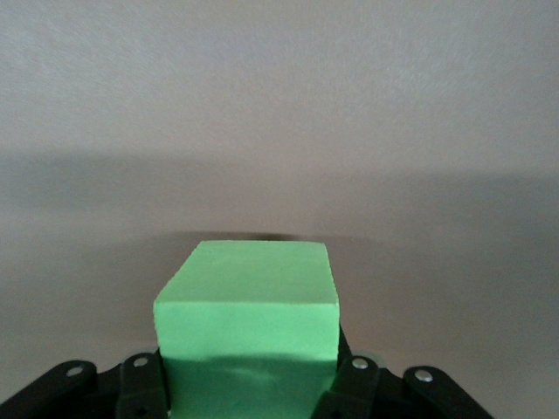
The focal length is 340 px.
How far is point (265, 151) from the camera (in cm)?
18.1
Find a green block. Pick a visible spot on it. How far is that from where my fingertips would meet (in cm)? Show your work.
Where the fingertips would meet: at (260, 341), depth: about 16.4 cm
Green block: at (247, 314), depth: about 10.5 cm
Forward = object depth - fingertip depth = 10.5 - 16.4 = -5.9 cm
Right of the fingertips: about 0.0 cm
Down from the fingertips: about -3.1 cm
Total distance = sqrt(forward^2 + right^2 + down^2) = sqrt((-5.9)^2 + 0.0^2 + (-3.1)^2) = 6.7 cm
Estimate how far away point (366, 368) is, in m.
0.111
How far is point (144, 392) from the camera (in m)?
0.092
